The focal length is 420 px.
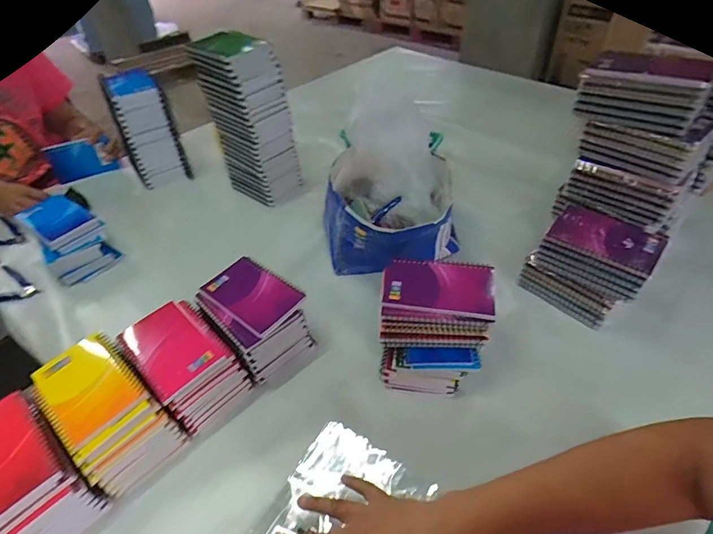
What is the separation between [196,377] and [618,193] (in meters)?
0.60

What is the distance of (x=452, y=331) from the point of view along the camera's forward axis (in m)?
0.50

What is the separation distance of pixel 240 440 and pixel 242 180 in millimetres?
541

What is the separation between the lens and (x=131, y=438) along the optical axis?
455 mm

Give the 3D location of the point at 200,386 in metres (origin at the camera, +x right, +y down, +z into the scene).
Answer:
(-0.183, 0.140, 0.497)

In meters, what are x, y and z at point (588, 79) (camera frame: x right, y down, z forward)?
(0.298, -0.241, 0.544)

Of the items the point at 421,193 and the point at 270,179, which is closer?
the point at 421,193

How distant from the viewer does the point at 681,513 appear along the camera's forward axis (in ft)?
1.06

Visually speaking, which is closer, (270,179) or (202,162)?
(270,179)

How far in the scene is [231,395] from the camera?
537 millimetres

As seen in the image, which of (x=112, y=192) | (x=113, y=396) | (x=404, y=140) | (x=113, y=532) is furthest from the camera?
(x=112, y=192)

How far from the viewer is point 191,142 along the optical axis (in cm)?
93.0

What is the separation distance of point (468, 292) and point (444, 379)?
110mm

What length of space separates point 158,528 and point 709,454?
0.51 metres

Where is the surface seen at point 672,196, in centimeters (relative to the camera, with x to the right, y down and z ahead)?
(40.9, -9.1, 54.8)

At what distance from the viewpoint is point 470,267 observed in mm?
529

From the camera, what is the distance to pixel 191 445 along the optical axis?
0.51 m

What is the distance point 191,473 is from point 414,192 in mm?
504

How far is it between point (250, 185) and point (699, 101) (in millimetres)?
727

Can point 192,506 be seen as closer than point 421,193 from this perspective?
Yes

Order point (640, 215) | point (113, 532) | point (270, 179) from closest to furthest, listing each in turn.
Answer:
1. point (113, 532)
2. point (640, 215)
3. point (270, 179)

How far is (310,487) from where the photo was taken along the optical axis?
46.6 cm

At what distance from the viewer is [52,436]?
1.466 ft
